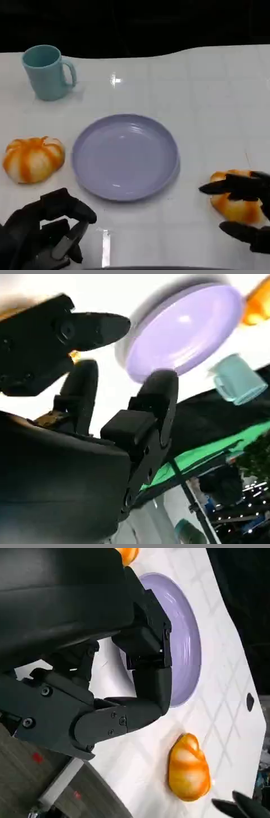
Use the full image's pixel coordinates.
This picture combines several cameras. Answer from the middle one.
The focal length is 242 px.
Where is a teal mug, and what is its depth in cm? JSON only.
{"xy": [235, 378], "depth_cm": 52.7}
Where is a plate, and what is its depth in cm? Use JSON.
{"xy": [184, 328], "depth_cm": 36.4}
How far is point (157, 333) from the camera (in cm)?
33.6
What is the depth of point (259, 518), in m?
4.145
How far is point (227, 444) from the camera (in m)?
1.097
